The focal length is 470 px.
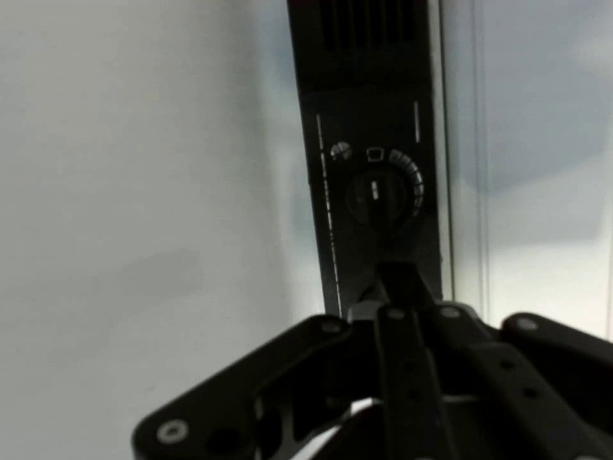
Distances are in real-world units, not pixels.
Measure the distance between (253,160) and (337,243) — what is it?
48 mm

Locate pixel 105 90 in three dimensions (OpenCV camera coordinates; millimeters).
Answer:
(-53, -37, 125)

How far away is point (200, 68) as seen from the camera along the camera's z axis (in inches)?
5.95

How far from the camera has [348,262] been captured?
0.192m

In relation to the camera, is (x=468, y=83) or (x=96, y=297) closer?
(x=96, y=297)

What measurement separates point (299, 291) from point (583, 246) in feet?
0.382

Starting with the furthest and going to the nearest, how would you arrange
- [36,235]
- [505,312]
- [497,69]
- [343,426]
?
[505,312], [497,69], [36,235], [343,426]

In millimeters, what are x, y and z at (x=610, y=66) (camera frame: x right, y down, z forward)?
(109, -59, 166)

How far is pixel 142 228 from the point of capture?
0.445 feet

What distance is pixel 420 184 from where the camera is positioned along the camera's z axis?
0.598ft

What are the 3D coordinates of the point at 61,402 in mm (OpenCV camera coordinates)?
(-61, 43, 118)

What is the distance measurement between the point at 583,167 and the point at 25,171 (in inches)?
7.25

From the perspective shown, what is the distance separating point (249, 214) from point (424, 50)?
3.42 inches

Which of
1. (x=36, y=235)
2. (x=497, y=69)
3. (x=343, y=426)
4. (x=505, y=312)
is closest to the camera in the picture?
(x=343, y=426)

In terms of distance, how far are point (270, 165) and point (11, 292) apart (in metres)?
0.099

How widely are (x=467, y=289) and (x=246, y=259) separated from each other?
9.6cm

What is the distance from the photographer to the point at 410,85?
0.567ft

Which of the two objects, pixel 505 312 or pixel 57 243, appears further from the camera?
pixel 505 312

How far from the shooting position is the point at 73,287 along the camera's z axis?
4.69 inches

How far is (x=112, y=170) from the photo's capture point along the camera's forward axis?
0.417 feet

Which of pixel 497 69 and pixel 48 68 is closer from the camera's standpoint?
pixel 48 68

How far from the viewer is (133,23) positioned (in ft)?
0.429

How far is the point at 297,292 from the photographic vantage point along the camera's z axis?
197 millimetres
